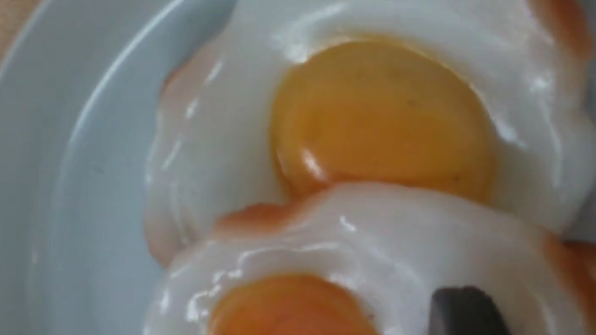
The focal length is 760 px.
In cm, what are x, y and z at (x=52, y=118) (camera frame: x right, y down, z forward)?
(-4.9, -1.0, 15.0)

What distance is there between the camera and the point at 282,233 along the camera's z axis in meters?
0.13

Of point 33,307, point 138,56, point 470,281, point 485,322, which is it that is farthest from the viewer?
point 33,307

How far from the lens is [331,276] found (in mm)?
133

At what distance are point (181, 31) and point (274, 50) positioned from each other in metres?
0.02

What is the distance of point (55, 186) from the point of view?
0.16m

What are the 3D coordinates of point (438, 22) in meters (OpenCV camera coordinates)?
(0.022, -0.023, 0.122)

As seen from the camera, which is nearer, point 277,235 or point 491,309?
point 491,309

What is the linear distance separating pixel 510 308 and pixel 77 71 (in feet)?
0.29

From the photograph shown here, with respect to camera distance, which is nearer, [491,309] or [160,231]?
[491,309]

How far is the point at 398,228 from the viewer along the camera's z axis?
4.95 inches

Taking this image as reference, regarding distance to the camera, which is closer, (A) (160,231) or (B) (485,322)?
(B) (485,322)

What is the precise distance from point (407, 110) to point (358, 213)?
19mm

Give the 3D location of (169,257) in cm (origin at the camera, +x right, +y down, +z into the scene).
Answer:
(-2.5, 1.8, 15.0)

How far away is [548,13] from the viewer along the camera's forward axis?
0.12 m

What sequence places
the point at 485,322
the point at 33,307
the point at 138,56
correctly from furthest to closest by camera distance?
the point at 33,307
the point at 138,56
the point at 485,322

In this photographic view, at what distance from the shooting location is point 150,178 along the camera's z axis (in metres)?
0.15

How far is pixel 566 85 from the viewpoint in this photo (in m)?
0.12

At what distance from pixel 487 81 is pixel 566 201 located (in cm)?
2.3

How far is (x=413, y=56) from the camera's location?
125 mm

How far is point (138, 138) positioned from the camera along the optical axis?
0.15 meters

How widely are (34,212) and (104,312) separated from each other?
2.7 centimetres
